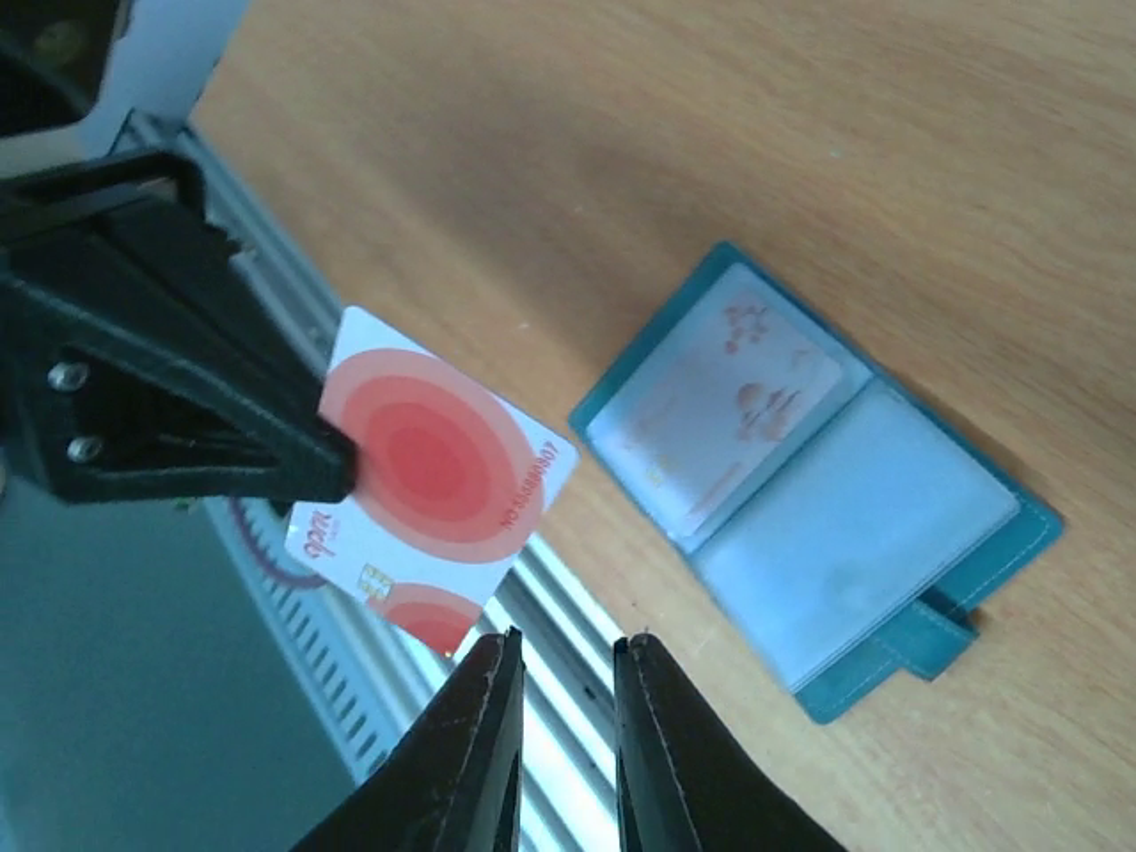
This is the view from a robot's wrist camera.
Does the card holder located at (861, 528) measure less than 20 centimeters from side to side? yes
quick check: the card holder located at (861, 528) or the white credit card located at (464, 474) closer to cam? the white credit card
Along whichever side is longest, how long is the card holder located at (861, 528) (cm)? ~16.1 centimeters
